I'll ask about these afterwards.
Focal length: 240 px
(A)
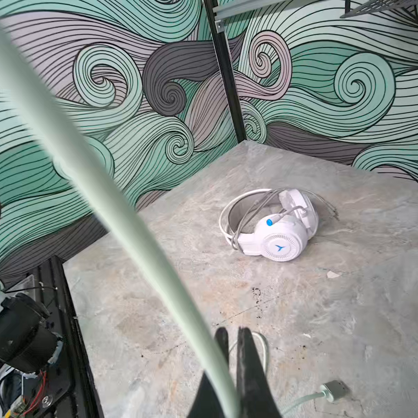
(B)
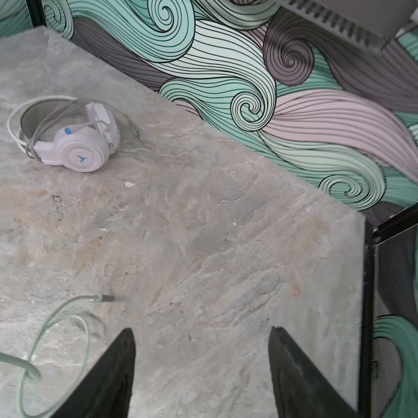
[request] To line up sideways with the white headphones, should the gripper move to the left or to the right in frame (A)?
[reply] right
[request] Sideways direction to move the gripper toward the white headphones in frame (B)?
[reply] left
